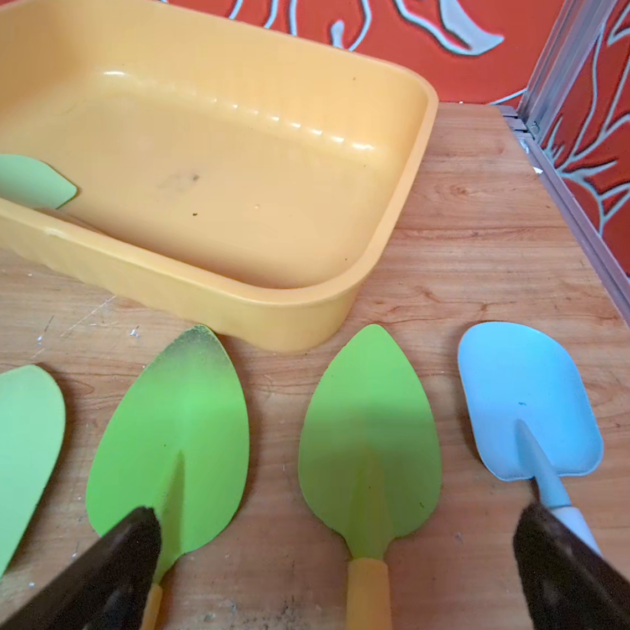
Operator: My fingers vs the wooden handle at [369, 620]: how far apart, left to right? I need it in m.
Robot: 0.011 m right
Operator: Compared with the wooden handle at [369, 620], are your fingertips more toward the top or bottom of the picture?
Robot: top
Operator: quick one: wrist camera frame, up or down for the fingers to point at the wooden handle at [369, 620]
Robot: down
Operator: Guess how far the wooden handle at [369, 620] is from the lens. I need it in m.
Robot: roughly 0.142 m
